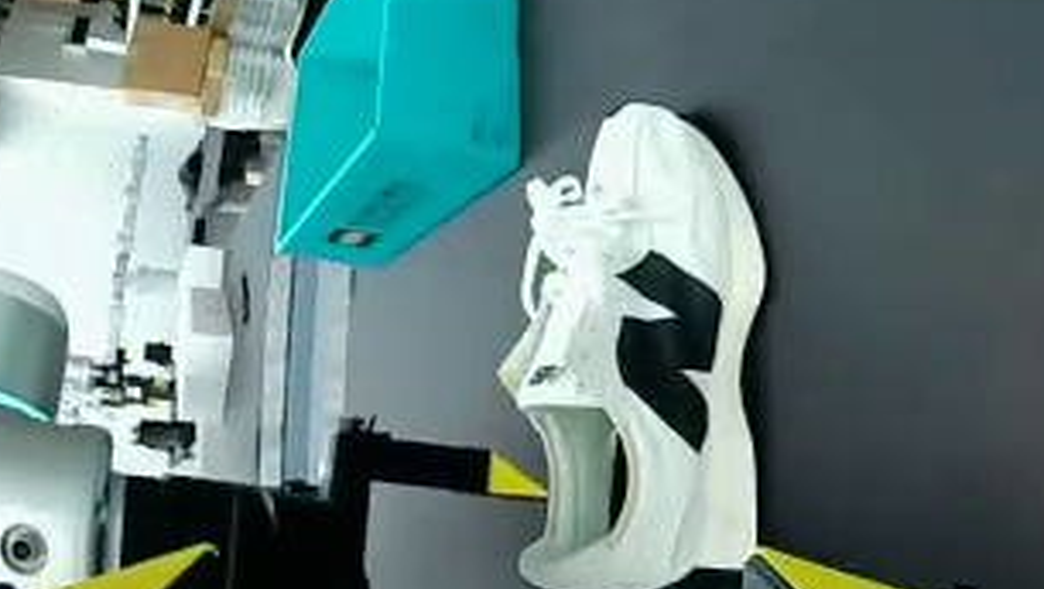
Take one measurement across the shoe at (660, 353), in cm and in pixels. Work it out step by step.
Actual span ≈ 12.4 cm
Edge pixels: (515, 348), (741, 357)
Span in pixels = sqrt((741 - 515)^2 + (357 - 348)^2) = 226 px
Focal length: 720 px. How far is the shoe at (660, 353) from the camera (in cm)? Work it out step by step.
Depth = focal length * actual span / span in pixels = 720 * 12.4 / 226 = 39.5 cm
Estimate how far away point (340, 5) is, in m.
0.844
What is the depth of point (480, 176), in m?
0.660
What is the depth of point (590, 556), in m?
0.335
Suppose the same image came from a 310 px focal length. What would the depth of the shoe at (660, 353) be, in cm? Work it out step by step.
Depth = focal length * actual span / span in pixels = 310 * 12.4 / 226 = 17.0 cm
